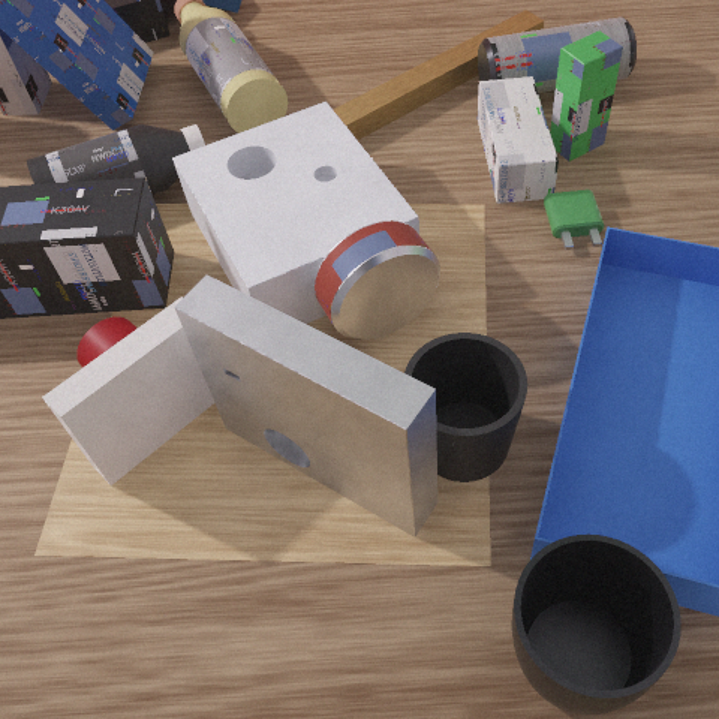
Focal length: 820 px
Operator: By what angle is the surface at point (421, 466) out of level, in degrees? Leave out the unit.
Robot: 90
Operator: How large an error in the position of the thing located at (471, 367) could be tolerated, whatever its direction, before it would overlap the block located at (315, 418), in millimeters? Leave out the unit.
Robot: 8
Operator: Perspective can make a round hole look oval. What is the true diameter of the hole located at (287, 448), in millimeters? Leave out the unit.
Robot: 36
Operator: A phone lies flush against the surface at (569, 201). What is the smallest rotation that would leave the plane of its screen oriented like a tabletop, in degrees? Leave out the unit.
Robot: 0
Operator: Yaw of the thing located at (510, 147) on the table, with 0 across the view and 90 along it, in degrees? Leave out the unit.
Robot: 86
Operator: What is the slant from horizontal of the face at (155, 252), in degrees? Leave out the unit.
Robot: 90
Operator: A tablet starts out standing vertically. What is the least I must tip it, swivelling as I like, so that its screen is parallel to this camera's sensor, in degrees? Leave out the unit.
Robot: 54
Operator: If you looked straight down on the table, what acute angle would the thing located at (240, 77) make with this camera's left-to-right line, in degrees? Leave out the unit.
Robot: 64
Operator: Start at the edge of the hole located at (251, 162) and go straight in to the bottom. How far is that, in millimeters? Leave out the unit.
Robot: 25
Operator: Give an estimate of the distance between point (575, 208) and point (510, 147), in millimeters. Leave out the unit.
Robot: 72
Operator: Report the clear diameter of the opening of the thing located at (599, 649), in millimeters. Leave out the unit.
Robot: 74
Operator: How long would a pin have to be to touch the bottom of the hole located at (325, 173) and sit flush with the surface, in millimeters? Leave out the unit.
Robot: 10
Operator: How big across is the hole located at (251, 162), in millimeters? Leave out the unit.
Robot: 38
